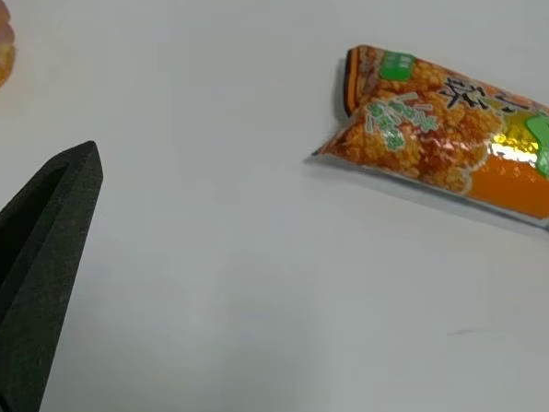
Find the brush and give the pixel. I don't see any brush in this image.
Can you tell how far the surface at column 44, row 353 is from the camera? Answer in a sentence. Its depth is about 0.091 meters.
